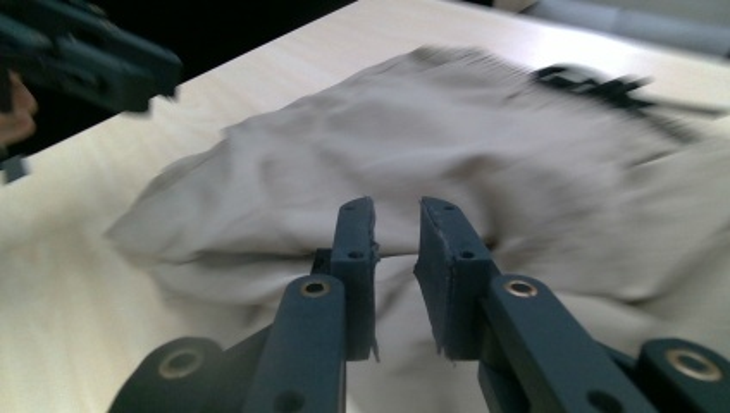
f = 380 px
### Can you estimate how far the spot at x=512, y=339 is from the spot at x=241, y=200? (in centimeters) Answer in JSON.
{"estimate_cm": 20.7}

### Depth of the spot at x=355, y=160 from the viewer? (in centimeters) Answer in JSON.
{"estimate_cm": 26.6}

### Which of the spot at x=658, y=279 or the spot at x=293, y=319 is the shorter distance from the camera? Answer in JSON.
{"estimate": "spot at x=293, y=319"}

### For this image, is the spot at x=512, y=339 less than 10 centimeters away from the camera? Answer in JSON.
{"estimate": true}

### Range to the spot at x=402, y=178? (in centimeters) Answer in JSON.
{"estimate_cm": 24.3}

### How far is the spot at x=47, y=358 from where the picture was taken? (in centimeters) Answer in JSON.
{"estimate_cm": 22.8}

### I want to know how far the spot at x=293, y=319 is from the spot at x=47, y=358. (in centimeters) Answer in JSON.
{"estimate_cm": 25.4}

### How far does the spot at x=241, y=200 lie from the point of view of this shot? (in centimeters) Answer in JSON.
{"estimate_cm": 24.2}

